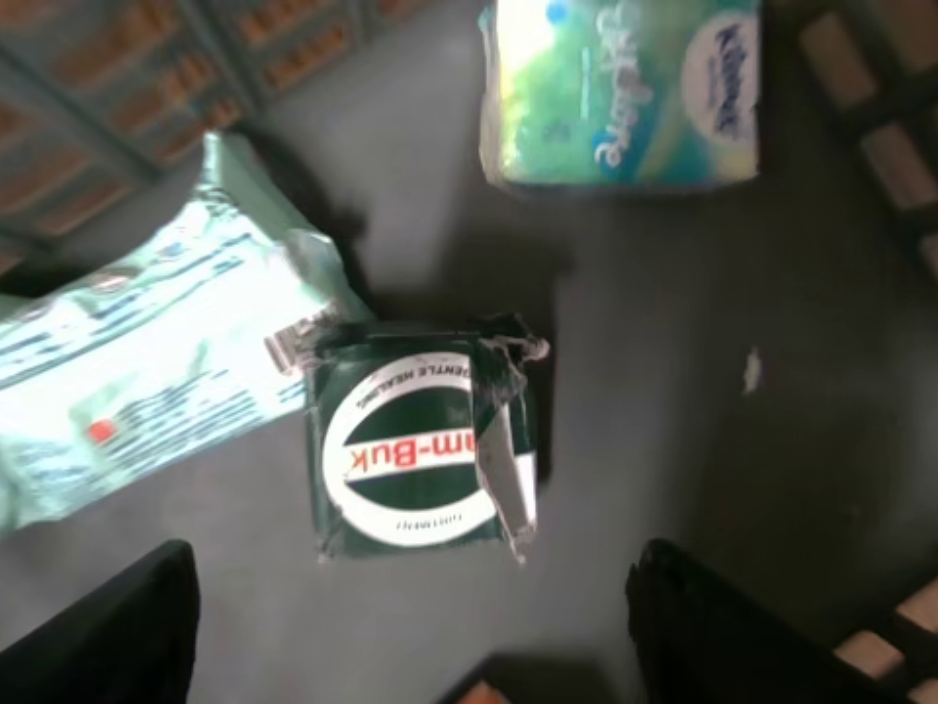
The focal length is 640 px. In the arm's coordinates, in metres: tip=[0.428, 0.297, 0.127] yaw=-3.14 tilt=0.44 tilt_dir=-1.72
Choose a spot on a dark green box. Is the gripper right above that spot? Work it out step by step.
Dark green box: pixel (423, 442)
Where the gripper would land: (389, 487)
Offset right in the picture ≈ 0.008 m
Offset up in the picture ≈ 0.011 m
Picture right, in the arm's axes = (cos(yaw), sin(yaw)) = (cos(-3.14), sin(-3.14)) = (-1.000, -0.002)
Picture up, in the arm's axes = (-sin(yaw), cos(yaw)) = (0.002, -1.000)
Move = offset right * picture right + offset up * picture up = 0.008 * (-1.000, -0.002) + 0.011 * (0.002, -1.000) = (-0.008, -0.011) m
Target = tip + move = (0.428, 0.297) + (-0.008, -0.011) = (0.420, 0.286) m
Distance to move = sqrt((-0.008)^2 + (-0.011)^2) = 0.014 m
Lined up (within 0.02 m)? 0.014 < 0.02, so yes
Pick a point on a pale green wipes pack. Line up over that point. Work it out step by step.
Pale green wipes pack: pixel (112, 364)
Where the gripper would land: (389, 487)
Offset right in the picture ≈ -0.068 m
Offset up in the picture ≈ 0.029 m
Picture right, in the arm's axes = (cos(yaw), sin(yaw)) = (cos(-3.14), sin(-3.14)) = (-1.000, -0.002)
Picture up, in the arm's axes = (-sin(yaw), cos(yaw)) = (0.002, -1.000)
Move = offset right * picture right + offset up * picture up = -0.068 * (-1.000, -0.002) + 0.029 * (0.002, -1.000) = (0.068, -0.029) m
Target = tip + move = (0.428, 0.297) + (0.068, -0.029) = (0.496, 0.268) m
Distance to move = sqrt(0.068^2 + (-0.029)^2) = 0.074 m
Lined up to begin with (within 0.02 m)? 0.074 >= 0.02, so no
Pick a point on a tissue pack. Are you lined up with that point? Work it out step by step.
Tissue pack: pixel (622, 88)
Where the gripper would land: (389, 487)
Offset right in the picture ≈ 0.058 m
Offset up in the picture ≈ 0.100 m
Picture right, in the arm's axes = (cos(yaw), sin(yaw)) = (cos(-3.14), sin(-3.14)) = (-1.000, -0.002)
Picture up, in the arm's axes = (-sin(yaw), cos(yaw)) = (0.002, -1.000)
Move = offset right * picture right + offset up * picture up = 0.058 * (-1.000, -0.002) + 0.100 * (0.002, -1.000) = (-0.058, -0.100) m
Target = tip + move = (0.428, 0.297) + (-0.058, -0.100) = (0.370, 0.197) m
Distance to move = sqrt((-0.058)^2 + (-0.100)^2) = 0.116 m
Lined up (within 0.02 m)? 0.116 >= 0.02, so no
